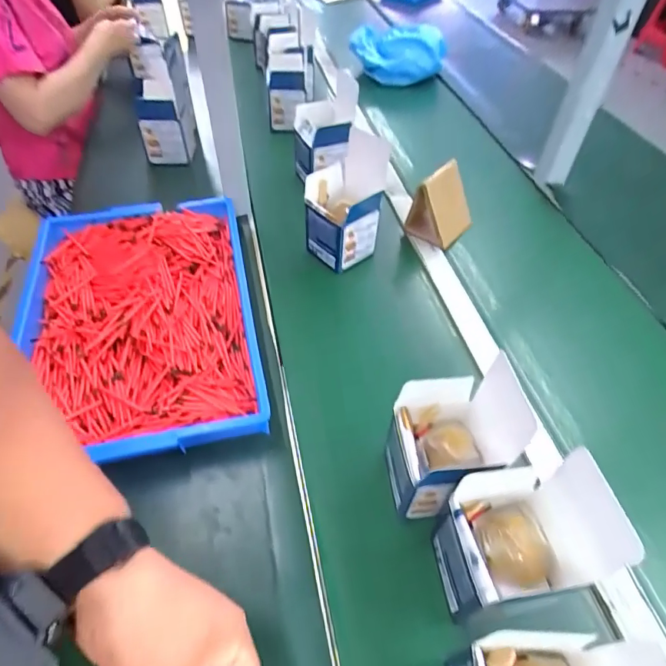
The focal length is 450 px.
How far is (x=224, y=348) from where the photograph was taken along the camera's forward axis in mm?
586

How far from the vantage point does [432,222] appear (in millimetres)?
746

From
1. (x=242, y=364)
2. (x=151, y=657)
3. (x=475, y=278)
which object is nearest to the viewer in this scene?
(x=151, y=657)

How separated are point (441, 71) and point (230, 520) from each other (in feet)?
3.85

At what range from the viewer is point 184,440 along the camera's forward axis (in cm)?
47.7

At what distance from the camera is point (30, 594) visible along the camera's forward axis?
0.24m

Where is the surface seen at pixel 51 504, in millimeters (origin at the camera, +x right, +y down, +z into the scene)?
(-179, 109, 289)

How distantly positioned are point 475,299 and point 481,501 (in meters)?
0.42

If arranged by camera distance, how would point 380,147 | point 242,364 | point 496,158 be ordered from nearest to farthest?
point 242,364 < point 380,147 < point 496,158

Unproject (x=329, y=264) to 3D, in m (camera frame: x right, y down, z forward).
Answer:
(-0.006, -0.111, 0.731)

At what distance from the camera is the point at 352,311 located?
700 mm

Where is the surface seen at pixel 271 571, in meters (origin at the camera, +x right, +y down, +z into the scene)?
(-0.062, 0.239, 0.455)

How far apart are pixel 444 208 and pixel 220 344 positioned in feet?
1.37

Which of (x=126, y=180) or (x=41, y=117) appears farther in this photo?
(x=126, y=180)

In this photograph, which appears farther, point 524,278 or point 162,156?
point 524,278

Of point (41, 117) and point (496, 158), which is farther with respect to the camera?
point (496, 158)

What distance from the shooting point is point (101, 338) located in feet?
1.89

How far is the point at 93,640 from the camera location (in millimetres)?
249

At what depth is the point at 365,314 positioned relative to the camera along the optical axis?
0.69 meters

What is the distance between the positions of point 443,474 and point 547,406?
25.4cm

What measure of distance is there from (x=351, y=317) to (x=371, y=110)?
82.7 cm

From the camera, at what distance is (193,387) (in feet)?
1.75

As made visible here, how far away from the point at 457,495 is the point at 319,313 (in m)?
0.39
